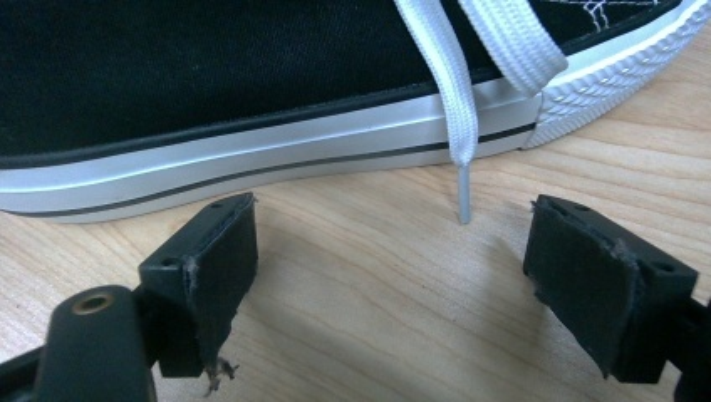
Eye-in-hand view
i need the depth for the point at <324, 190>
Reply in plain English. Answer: The point at <324, 190> sits about 11.7 centimetres away.
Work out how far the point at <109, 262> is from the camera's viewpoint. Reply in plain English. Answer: I'd estimate 10.4 centimetres.
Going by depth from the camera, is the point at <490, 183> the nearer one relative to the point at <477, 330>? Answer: Nope
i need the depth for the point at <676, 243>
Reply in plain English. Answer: It's roughly 10.7 centimetres from the lens.
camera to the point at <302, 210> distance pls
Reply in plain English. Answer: 11.3 centimetres, roughly.
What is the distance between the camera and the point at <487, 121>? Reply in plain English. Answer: 10.3 centimetres.
